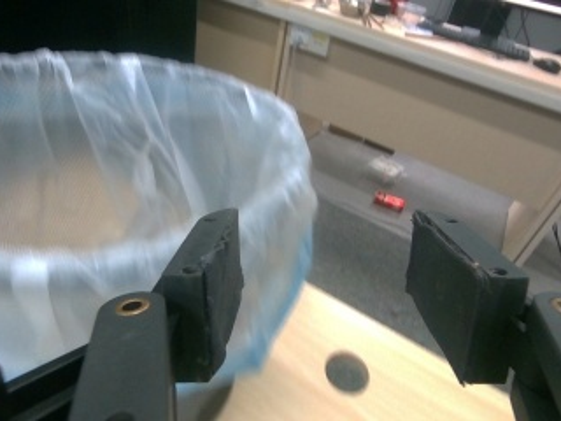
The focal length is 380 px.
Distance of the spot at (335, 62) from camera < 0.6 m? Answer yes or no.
No
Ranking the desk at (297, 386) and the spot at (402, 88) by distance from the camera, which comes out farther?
The spot at (402, 88)
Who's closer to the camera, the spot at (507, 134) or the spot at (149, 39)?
The spot at (149, 39)
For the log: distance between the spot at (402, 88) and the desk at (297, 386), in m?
1.23 m
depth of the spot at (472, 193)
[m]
1.98 m
